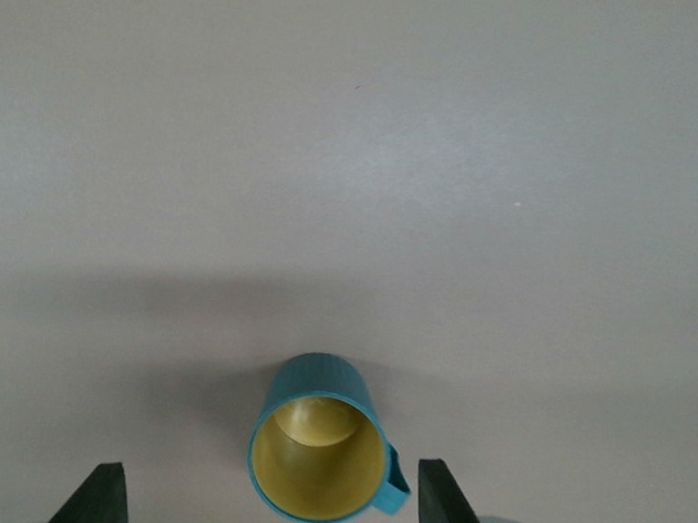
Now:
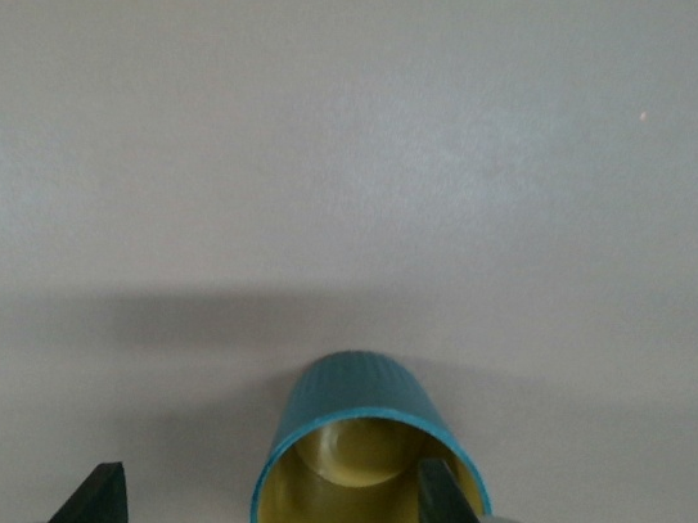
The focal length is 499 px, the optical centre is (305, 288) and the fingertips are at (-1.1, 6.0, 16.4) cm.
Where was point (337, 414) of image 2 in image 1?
[304, 395]
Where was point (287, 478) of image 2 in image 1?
[268, 435]
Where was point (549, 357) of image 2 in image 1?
[451, 361]
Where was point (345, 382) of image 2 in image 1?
[311, 373]
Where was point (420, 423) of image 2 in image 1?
[360, 406]
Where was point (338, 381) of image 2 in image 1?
[306, 372]
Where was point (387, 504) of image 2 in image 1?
[336, 458]
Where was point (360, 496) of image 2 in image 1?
[318, 452]
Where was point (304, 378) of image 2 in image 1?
[282, 368]
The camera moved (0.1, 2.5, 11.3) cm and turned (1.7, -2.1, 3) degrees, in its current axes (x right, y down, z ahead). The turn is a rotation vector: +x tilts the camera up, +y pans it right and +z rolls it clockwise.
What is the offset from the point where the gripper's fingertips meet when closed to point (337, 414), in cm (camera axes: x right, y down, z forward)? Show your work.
Same point in image 1: (304, 395)
Lens distortion: small
Without the rotation = (304, 395) rotated by (-1.7, 2.1, -3) degrees = (328, 410)
Shift in x = 328 − 337 = -9 px, too small to triangulate
Estimated depth ≈ 16.5 cm
Right of the camera = (x − centre x) × depth / focal length = (337 − 305) × 16.5 / 499 = 1.1 cm
Down from the camera = (y − centre y) × depth / focal length = (414 − 288) × 16.5 / 499 = 4.2 cm
From the fingertips = (right, down, depth) − fingertips = (1.1, 4.2, 16.5) − (-1.1, 6.0, 16.4) = (2.2, -1.8, 0.1) cm
Between the fingers? maybe
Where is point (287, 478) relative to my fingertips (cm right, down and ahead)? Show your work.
Same point in image 1: (268, 435)
Lens distortion: small
Without the rotation = (268, 435) rotated by (-1.7, 2.1, -3) degrees = (294, 452)
Shift in y = 452 − 478 = -26 px
Pixels from centre = 452 − 288 = 164 px
Depth = (focal length × move down − pixels from centre × move ahead) / shift = (499 × 2.5 − 164 × 11.3) / (-26) = (1247.5 − 1853.2) / (-26) = -605.7 / (-26) = 23.3 cm
Right of the camera = (x − centre x) × depth / focal length = (287 − 305) × 23.3 / 499 = -0.8 cm
Down from the camera = (y − centre y) × depth / focal length = (478 − 288) × 23.3 / 499 = 8.9 cm
From the fingertips = (right, down, depth) − fingertips = (-0.8, 8.9, 23.3) − (-1.1, 6.0, 16.4) = (0.3, 2.9, 6.9) cm
Between the fingers? no
